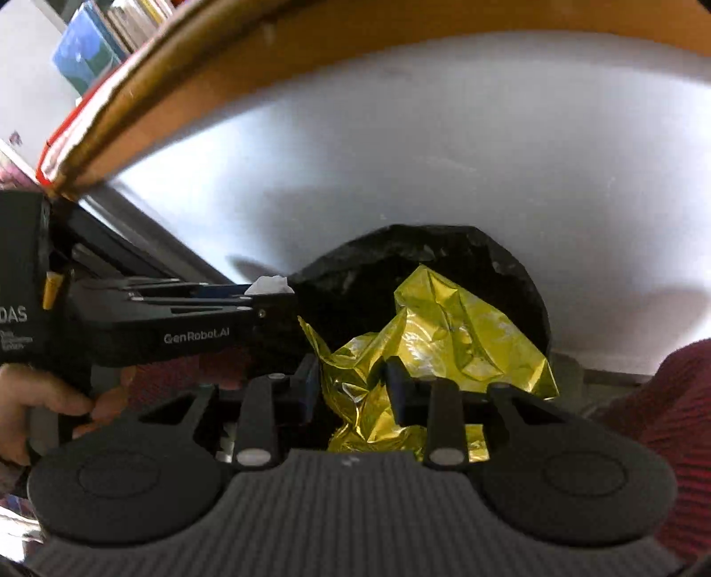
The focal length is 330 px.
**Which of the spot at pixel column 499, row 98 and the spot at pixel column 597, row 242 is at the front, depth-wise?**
the spot at pixel column 499, row 98

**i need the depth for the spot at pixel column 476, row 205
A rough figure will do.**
about 24 cm

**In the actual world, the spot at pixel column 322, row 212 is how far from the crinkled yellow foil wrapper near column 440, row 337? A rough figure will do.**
about 21 cm

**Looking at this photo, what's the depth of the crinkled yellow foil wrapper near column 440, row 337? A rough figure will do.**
about 16 cm

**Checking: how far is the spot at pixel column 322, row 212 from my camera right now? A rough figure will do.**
about 32 cm

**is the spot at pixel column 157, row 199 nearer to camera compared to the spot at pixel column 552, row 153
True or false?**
false

